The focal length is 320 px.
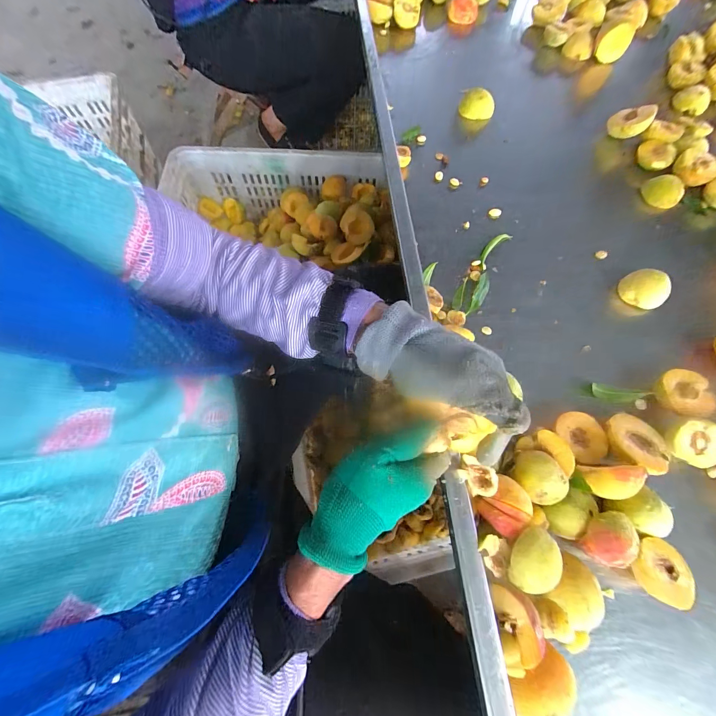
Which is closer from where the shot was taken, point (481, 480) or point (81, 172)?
point (81, 172)

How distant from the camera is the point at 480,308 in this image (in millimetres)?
443

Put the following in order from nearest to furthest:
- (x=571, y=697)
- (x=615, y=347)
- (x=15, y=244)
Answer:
(x=15, y=244) < (x=571, y=697) < (x=615, y=347)

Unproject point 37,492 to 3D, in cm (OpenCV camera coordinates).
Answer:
(-14.6, 6.1, 14.5)

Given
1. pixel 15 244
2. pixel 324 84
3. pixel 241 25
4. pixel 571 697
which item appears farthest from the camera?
pixel 324 84

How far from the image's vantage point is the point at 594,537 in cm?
31.0

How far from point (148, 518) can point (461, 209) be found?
1.800 feet

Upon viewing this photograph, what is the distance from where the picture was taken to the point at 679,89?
627 millimetres

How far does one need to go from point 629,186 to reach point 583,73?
33.5cm

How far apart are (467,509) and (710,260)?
565 mm

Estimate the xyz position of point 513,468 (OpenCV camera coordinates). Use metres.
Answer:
(0.165, 0.118, 0.339)

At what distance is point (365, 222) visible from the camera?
1.942 ft

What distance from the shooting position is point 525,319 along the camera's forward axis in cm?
44.3

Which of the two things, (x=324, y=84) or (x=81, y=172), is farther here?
(x=324, y=84)

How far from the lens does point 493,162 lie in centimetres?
56.1

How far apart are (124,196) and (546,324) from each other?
47.6 cm

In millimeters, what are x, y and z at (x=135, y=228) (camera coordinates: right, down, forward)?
(-142, -82, 203)

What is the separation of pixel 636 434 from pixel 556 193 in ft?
1.389

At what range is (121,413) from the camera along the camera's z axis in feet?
0.589

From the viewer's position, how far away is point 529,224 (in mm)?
505

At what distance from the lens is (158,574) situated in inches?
7.48

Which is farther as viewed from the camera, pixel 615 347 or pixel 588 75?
pixel 588 75

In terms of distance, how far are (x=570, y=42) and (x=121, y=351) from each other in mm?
1005
